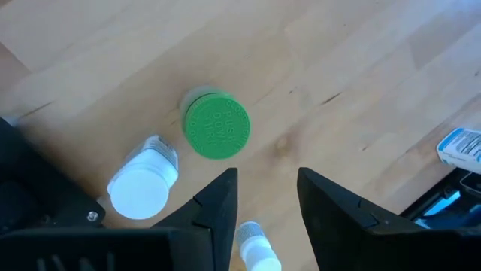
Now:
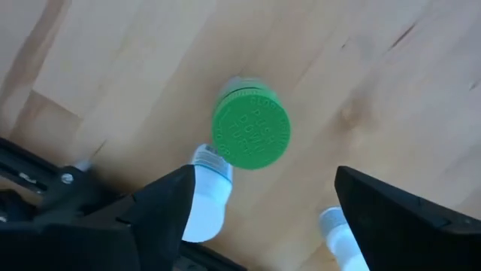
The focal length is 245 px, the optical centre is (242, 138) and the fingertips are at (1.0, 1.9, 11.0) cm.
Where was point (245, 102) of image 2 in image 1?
[222, 102]
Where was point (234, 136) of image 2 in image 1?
[205, 127]
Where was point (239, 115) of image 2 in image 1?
[214, 111]
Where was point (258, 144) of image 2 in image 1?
[222, 140]
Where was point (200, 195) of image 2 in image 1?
[152, 173]
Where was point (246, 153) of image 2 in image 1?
[210, 144]
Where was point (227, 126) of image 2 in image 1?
[202, 117]
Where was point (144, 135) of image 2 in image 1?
[96, 111]
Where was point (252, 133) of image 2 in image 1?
[219, 129]
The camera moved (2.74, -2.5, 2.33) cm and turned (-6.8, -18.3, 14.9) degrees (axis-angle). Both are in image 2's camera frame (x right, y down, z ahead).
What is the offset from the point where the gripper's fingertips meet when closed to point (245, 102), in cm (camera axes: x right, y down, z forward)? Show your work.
Match in image 1: (222, 102)
Lens distortion: small
With the camera's turn undone = (222, 102) rotated by (6.8, 18.3, -14.9) degrees = (288, 67)
Shift in x = 288 − 245 = 43 px
Pixels from centre = 288 − 242 = 46 px
Depth = (focal length × move right − pixels from centre × move ahead) / shift = (245 × 2.74 − 46 × 2.33) / 43 = (671.3 − 107.18) / 43 = 564.12 / 43 = 13.1 cm
Right of the camera = (x − centre x) × depth / focal length = (245 − 242) × 13.1 / 245 = 0.2 cm
Down from the camera = (y − centre y) × depth / focal length = (102 − 138) × 13.1 / 245 = -1.9 cm
From the fingertips = (right, down, depth) − fingertips = (0.2, -1.9, 13.1) − (1.0, 1.9, 11.0) = (-0.8, -3.8, 2.1) cm
Between the fingers? no
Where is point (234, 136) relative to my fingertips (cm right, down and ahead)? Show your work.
Match in image 1: (205, 127)
Lens distortion: small
With the camera's turn undone = (205, 127) rotated by (6.8, 18.3, -14.9) degrees = (278, 97)
Shift in x = 278 − 234 = 44 px
Pixels from centre = 278 − 242 = 36 px
Depth = (focal length × move right − pixels from centre × move ahead) / shift = (245 × 2.74 − 36 × 2.33) / 44 = (671.3 − 83.88) / 44 = 587.42 / 44 = 13.4 cm
Right of the camera = (x − centre x) × depth / focal length = (234 − 242) × 13.4 / 245 = -0.4 cm
Down from the camera = (y − centre y) × depth / focal length = (136 − 138) × 13.4 / 245 = -0.1 cm
From the fingertips = (right, down, depth) − fingertips = (-0.4, -0.1, 13.4) − (1.0, 1.9, 11.0) = (-1.4, -2.0, 2.4) cm
Between the fingers? no
